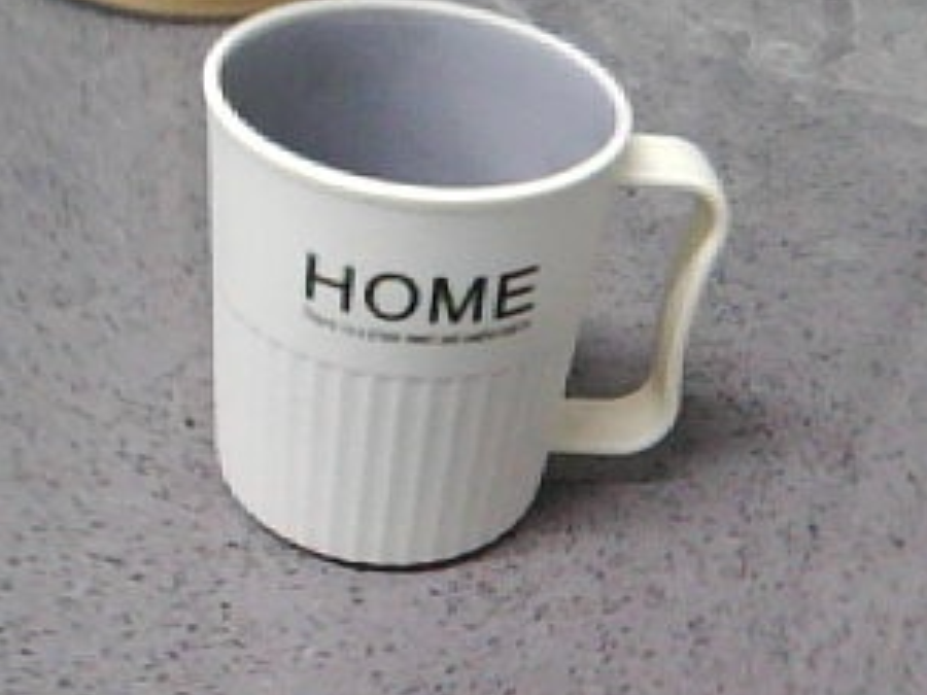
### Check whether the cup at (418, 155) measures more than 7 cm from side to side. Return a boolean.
True

